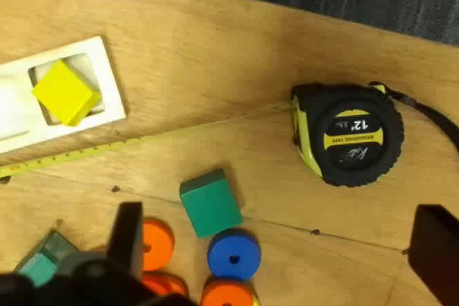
Q1. 60 millimeters of clearance, enough for the square yellow block?
A1. Yes

Q2. 38 millimeters of clearance, enough for the tape measure at [349, 132]?
A2. No

Q3. Find the real distance, not the image one, between the tape measure at [349, 132] and the square yellow block at [65, 95]. I need it in millimetres. Roughly is fine.
A3. ~173 millimeters

